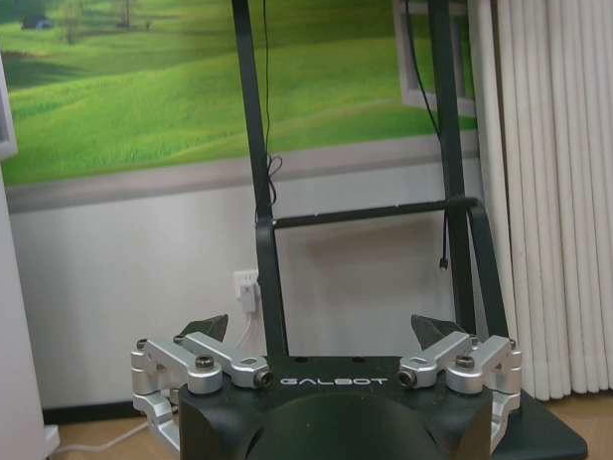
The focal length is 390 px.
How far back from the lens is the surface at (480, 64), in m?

About 1.032 meters.

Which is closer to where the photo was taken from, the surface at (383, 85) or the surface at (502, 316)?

Looks like the surface at (502, 316).

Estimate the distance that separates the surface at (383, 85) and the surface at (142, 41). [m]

I get 0.724 meters.

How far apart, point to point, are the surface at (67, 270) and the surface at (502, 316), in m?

roughly 1.241 meters

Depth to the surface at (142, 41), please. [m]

Maybe 1.145 meters.

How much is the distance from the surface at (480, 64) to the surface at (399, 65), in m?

About 0.224 meters, straight-line.

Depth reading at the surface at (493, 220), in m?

1.060 meters.

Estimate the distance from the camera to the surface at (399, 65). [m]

Maybe 1.151 meters.

